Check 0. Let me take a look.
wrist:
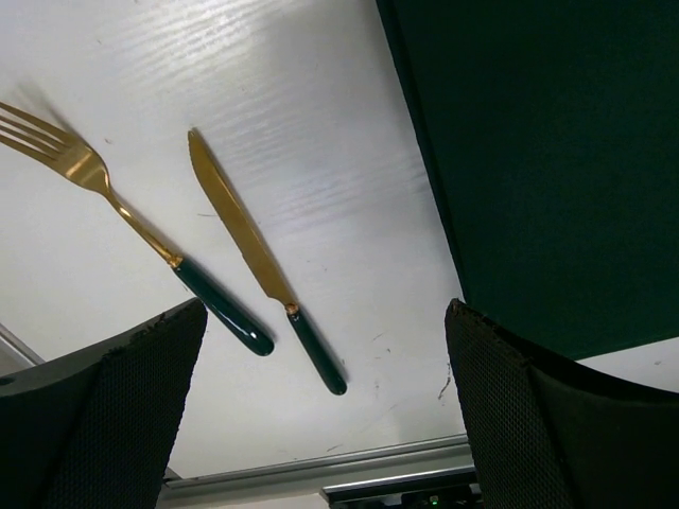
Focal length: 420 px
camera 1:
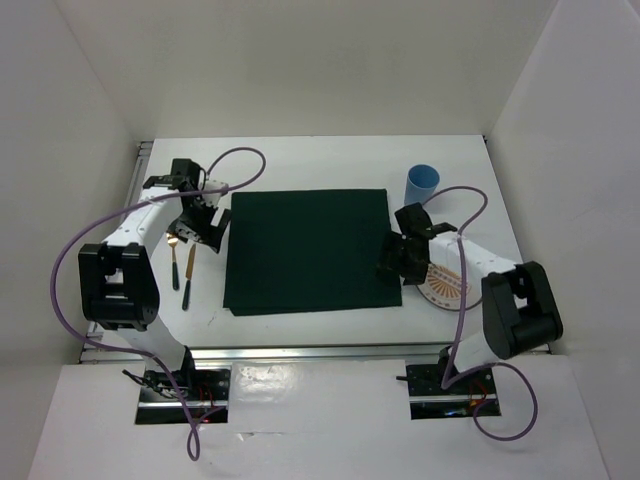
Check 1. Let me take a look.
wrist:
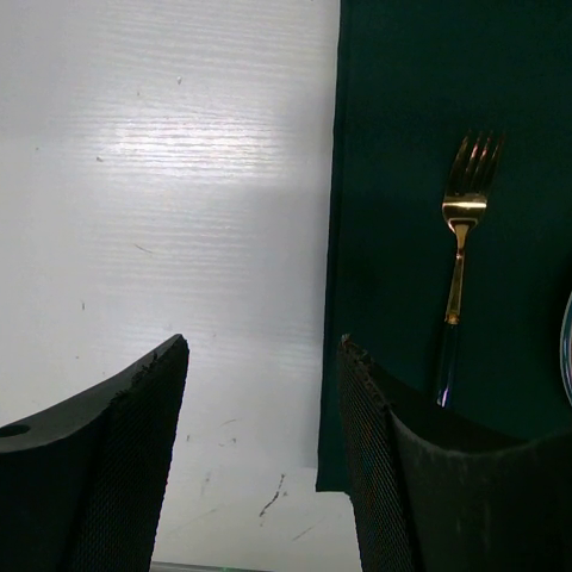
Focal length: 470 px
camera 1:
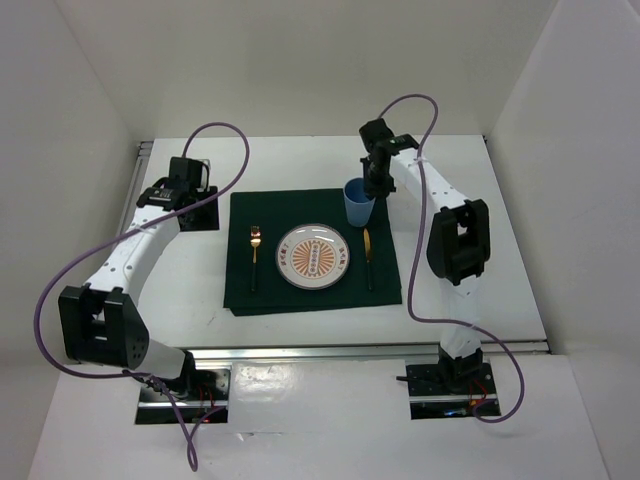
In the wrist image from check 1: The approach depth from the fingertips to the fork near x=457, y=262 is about 10.2 cm.
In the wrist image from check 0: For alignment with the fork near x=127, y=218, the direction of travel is left.
